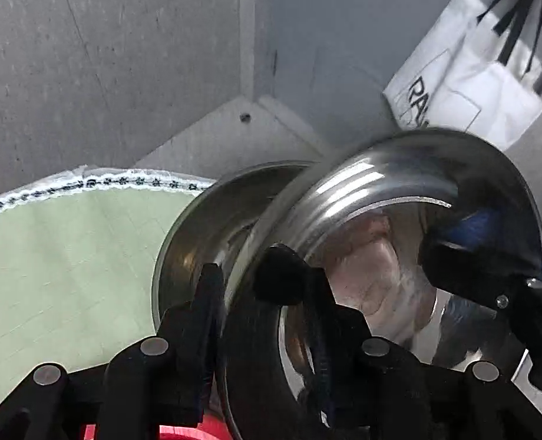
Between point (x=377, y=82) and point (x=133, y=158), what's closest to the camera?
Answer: Pretty sure it's point (x=377, y=82).
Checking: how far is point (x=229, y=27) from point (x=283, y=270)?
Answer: I'd say 102.7 cm.
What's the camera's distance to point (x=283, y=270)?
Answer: Close to 10.4 cm.
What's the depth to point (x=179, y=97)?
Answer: 107.6 cm.
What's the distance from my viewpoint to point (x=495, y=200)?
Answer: The depth is 13.3 cm.
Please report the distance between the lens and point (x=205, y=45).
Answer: Estimated at 94.9 cm.
